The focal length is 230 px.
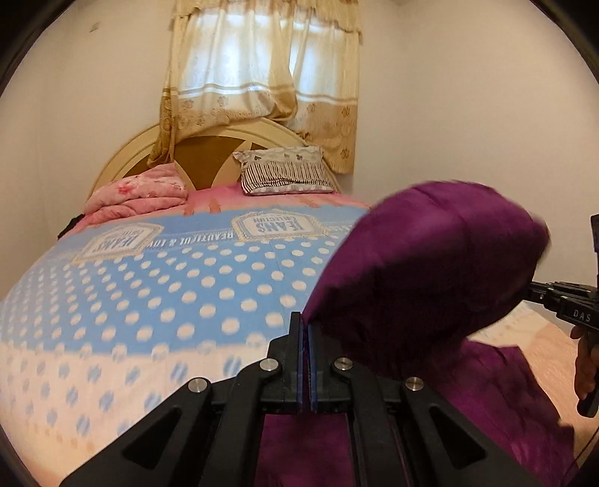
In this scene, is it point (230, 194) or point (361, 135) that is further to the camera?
point (361, 135)

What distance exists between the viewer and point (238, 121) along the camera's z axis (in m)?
1.24

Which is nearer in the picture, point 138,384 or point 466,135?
point 138,384

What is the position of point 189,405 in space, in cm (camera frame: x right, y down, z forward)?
(-3.4, 4.5, 5.4)

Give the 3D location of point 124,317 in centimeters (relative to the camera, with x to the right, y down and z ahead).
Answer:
(-31.6, 10.6, 31.2)

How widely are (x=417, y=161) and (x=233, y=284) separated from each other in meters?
1.74

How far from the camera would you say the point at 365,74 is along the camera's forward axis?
1.34m

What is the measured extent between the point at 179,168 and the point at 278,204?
77.1 centimetres

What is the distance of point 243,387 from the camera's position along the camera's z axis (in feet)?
0.21

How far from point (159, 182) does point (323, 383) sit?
1.19m

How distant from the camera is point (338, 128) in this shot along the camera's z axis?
1.50 meters

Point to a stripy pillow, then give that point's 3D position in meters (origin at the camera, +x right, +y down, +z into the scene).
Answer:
(286, 172), at (-0.085, -0.496, 1.286)

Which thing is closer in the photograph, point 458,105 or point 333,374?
point 333,374

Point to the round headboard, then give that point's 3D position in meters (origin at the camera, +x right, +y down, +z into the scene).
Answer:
[240, 135], at (-0.392, -0.780, 1.288)

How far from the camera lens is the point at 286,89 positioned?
119.8cm

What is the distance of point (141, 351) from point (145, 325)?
6.2 centimetres

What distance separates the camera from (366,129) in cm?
155.0

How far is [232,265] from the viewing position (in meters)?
0.51

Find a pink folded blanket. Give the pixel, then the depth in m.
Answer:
[139, 195], 0.862 m

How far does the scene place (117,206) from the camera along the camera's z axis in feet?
2.63
